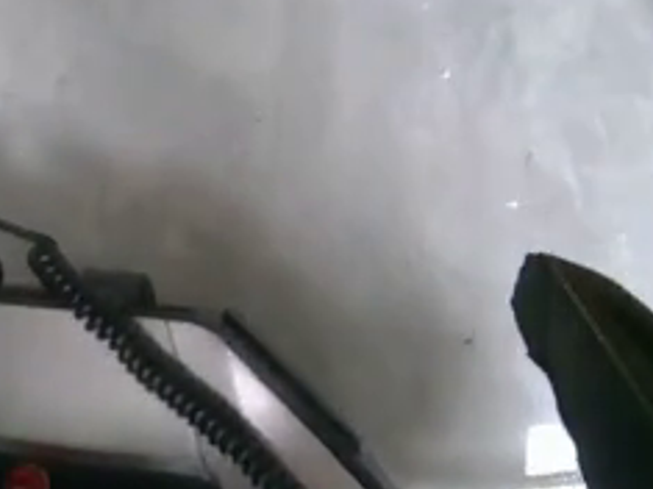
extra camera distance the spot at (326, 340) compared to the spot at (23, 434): 24 cm
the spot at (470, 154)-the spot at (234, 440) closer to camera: the spot at (234, 440)
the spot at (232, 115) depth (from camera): 76 cm
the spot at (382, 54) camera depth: 75 cm
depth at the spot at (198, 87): 76 cm
